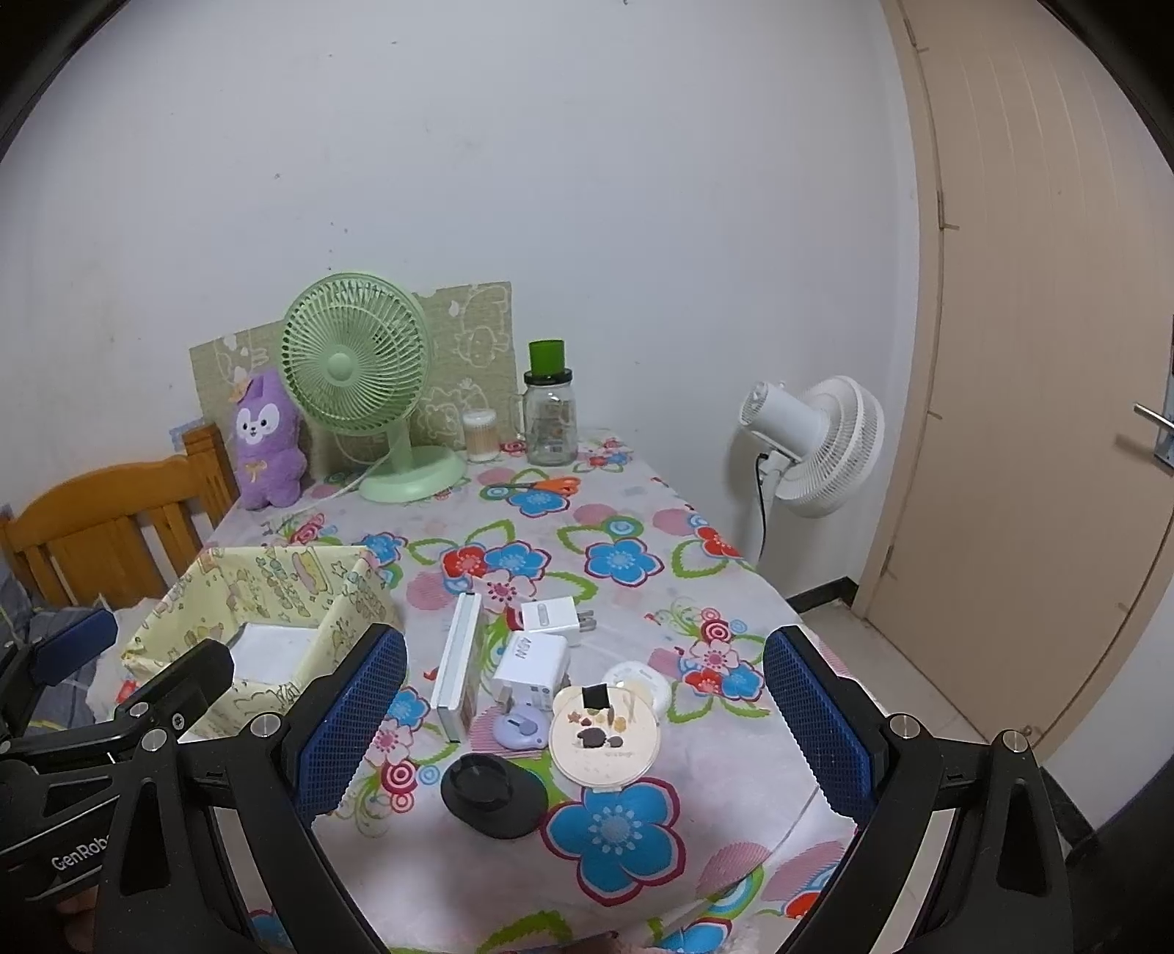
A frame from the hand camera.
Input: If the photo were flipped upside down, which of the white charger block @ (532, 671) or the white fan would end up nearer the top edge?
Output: the white charger block
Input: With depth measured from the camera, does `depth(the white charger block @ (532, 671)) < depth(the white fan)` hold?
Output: yes
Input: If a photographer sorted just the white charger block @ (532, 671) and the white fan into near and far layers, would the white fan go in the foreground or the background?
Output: the background
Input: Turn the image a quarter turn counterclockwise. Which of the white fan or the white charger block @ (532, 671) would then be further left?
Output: the white fan
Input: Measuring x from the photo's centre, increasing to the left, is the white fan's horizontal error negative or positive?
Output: negative
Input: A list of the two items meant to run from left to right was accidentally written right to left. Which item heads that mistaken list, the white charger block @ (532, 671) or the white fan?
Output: the white fan
